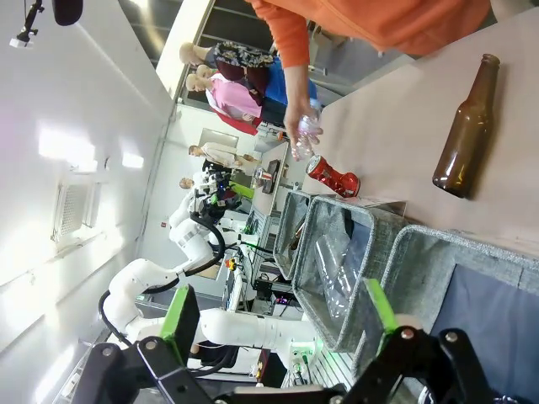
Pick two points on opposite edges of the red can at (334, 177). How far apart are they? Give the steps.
Actual size ≈ 12.8 cm
Endpoints: (308, 163), (358, 190)
Size in pixels = √((358 - 308)² + (190 - 163)²) = 57 px
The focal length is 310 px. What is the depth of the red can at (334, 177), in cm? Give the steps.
Depth = focal length · actual size / size in pixels = 310 · 12.8 / 57 = 69.6 cm
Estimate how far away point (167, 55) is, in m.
4.65
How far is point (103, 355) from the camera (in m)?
0.08
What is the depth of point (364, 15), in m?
0.43
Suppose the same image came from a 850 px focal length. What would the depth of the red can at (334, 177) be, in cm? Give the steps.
Depth = focal length · actual size / size in pixels = 850 · 12.8 / 57 = 190.9 cm
